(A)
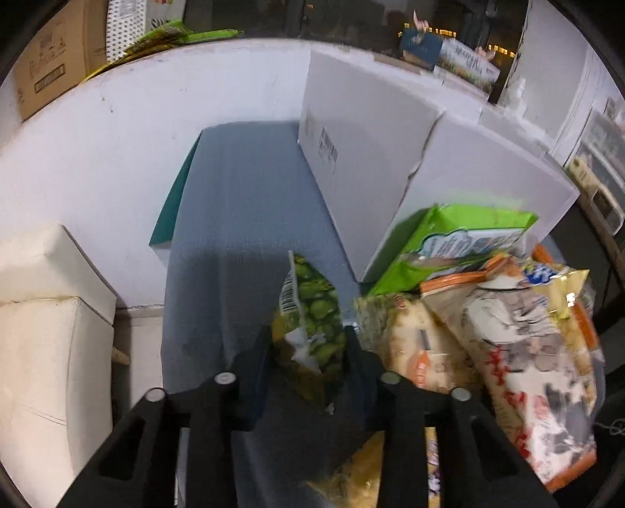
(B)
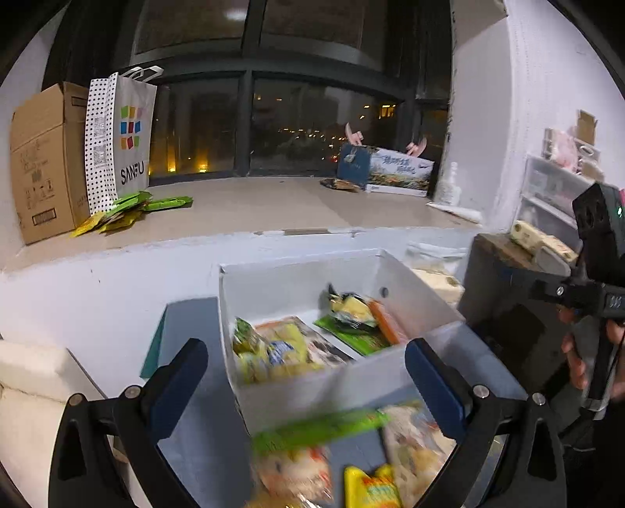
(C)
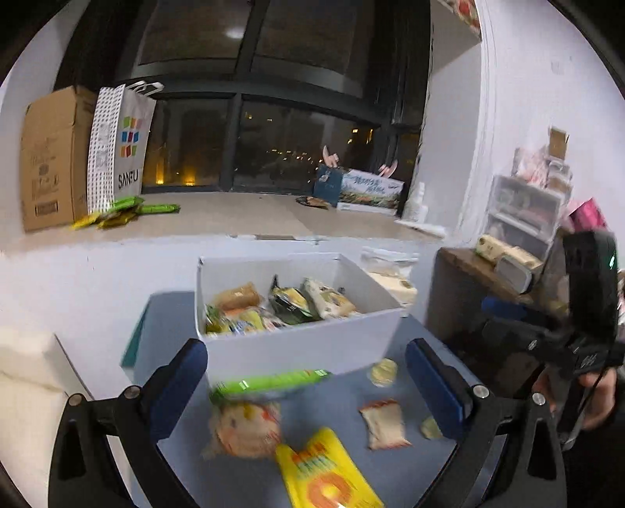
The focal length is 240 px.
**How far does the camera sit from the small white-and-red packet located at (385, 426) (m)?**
about 0.257 m

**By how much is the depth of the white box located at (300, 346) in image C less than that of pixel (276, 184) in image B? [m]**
0.464 m

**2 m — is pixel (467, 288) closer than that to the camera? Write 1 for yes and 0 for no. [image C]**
1

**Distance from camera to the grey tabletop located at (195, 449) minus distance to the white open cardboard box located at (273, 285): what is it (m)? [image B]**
about -0.168 m

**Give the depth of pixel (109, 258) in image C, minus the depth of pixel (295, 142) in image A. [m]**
0.124 m

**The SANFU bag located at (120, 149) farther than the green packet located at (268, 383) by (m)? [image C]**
about 0.249 m

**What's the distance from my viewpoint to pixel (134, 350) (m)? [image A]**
about 0.603 m

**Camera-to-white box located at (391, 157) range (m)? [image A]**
about 0.092 m

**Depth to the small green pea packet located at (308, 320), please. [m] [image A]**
about 0.096 m

